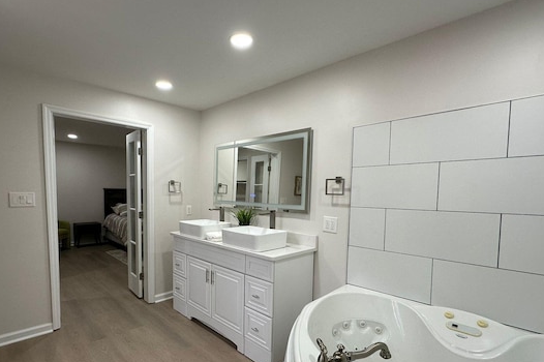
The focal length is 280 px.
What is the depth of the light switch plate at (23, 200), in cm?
231.8
